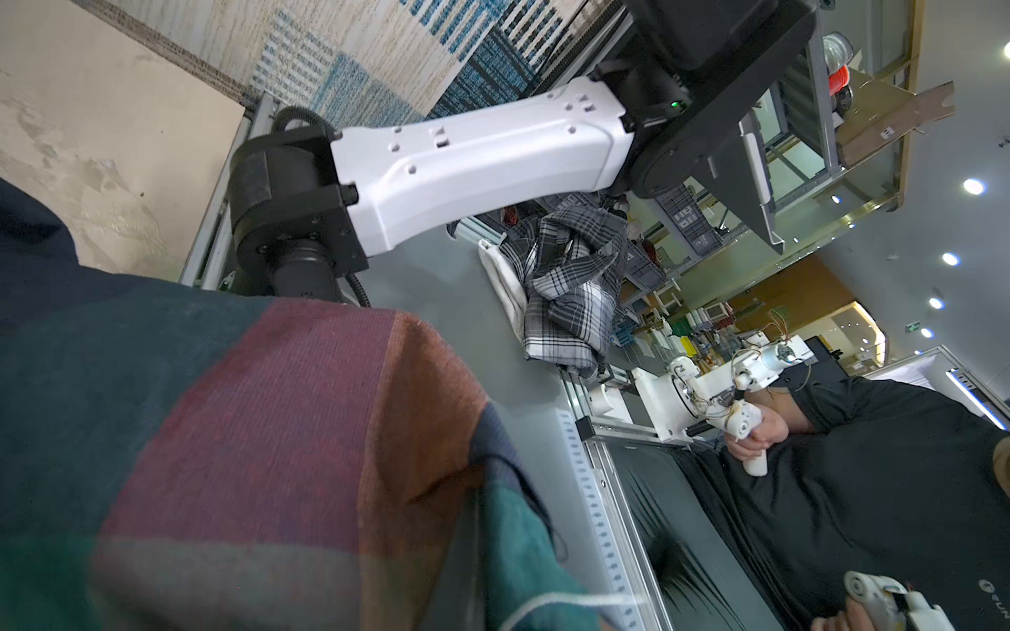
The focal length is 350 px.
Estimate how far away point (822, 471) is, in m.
0.711
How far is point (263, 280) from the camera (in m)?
0.208
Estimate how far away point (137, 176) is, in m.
0.283
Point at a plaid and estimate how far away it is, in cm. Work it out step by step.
Pixel: (563, 251)
Endpoints: (543, 360), (572, 205)
Size in pixels = √((572 − 543)² + (360 − 205)²) = 158 px
True size ≈ 24.2 cm
Depth = focal length × true size ÷ size in pixels = 350 × 24.2 ÷ 158 = 53.6 cm
